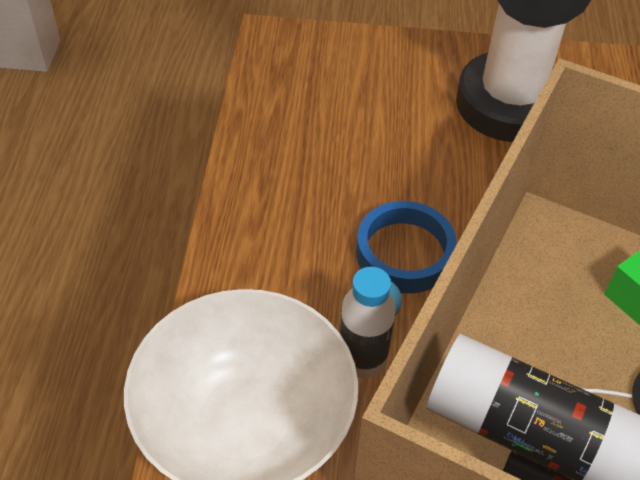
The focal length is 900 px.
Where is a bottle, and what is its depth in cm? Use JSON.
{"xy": [368, 320], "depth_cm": 72.1}
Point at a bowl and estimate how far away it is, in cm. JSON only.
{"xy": [241, 389], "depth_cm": 77.4}
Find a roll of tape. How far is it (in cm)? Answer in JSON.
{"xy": [415, 218], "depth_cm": 88.8}
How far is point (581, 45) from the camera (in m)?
1.074
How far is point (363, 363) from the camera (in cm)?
76.8
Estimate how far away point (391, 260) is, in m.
0.868
